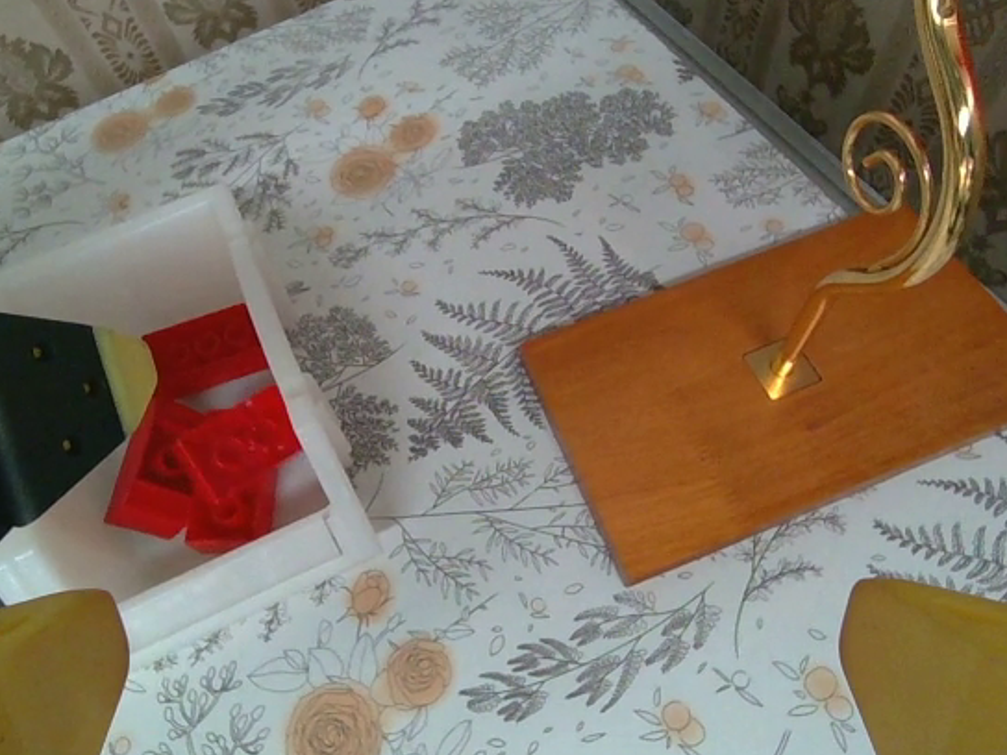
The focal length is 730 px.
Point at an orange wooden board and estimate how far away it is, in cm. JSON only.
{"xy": [685, 459], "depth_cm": 31.2}
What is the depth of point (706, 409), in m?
0.32
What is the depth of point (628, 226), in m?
0.40
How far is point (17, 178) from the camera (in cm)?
47.4
